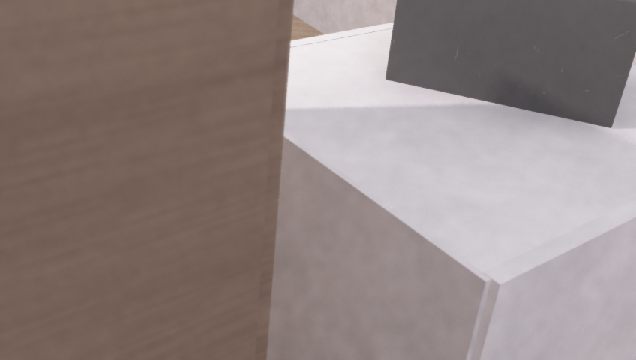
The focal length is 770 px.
| distance camera to the surface at (x=292, y=334) | 19.3in |
| the surface at (x=599, y=100) depth value | 19.1in |
| distance the surface at (x=19, y=310) to the surface at (x=502, y=250) | 8.8in |
| distance from the surface at (x=289, y=190) to the surface at (x=389, y=113) | 3.3in |
| the surface at (x=599, y=100)–the surface at (x=292, y=334) distance | 9.7in |
| the surface at (x=551, y=131) distance from lens | 18.9in |
